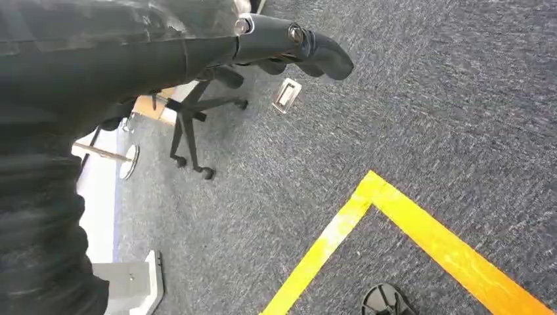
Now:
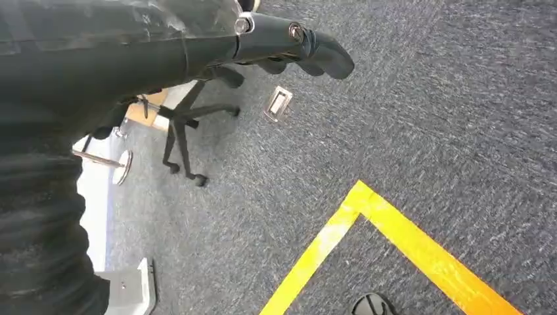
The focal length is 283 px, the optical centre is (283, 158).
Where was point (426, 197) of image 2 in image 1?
[441, 186]
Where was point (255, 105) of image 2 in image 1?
[263, 98]
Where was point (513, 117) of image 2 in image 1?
[534, 104]
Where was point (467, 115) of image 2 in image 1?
[484, 102]
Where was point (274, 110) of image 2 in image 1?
[283, 102]
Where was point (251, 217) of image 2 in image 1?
[259, 209]
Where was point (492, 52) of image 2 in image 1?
[511, 38]
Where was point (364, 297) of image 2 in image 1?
[376, 288]
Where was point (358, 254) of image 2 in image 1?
[369, 245]
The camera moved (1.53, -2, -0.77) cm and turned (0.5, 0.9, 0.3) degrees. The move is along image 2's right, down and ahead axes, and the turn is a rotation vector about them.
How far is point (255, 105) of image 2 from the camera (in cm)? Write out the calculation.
In image 1: (263, 98)
Lens distortion: small
Without the rotation = (263, 98) rotated by (-0.5, -0.9, -0.3) degrees = (258, 101)
Disparity in y = 101 - 105 = -4 px, too small to triangulate
Depth by eye ≈ 117.7 cm
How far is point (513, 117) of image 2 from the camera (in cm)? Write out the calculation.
In image 1: (534, 104)
Lens distortion: small
Without the rotation = (534, 104) rotated by (-0.5, -0.9, -0.3) degrees = (525, 106)
Disparity in x = 525 - 513 = 12 px
Pixels from centre = 525 - 283 = 242 px
Depth = (focal length × move right - pixels from centre × move ahead) / disparity = (283 × 1.53 - 242 × (-0.77)) / 12 = (432.99 - (-186.34)) / 12 = 619.33 / 12 = 51.6 cm
